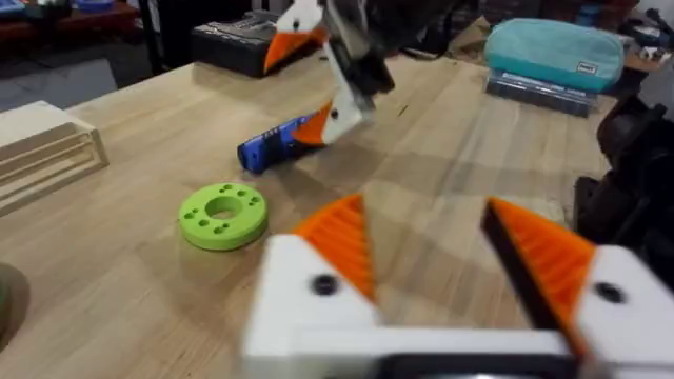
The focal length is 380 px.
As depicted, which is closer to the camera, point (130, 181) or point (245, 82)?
point (130, 181)

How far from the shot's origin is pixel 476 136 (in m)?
0.618

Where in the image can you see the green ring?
(222, 215)

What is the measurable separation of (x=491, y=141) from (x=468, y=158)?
0.077 m

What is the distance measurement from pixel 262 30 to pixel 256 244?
530 mm

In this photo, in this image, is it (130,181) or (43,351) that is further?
(130,181)

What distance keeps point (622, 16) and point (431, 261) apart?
184.9 centimetres

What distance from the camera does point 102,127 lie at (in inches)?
21.35

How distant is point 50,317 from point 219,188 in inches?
7.30

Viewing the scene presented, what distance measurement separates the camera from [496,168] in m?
0.544

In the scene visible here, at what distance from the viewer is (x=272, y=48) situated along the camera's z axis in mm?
478

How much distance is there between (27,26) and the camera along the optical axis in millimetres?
1156

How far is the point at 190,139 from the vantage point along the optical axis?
53.6 centimetres

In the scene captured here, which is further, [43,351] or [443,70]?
[443,70]

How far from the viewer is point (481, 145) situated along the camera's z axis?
23.37 inches

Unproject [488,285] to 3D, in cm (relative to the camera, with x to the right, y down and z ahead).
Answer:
(15.0, 9.0, 37.2)

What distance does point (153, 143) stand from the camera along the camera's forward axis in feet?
1.701

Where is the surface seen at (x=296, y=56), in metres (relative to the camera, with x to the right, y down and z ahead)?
(-0.080, -0.290, 0.812)
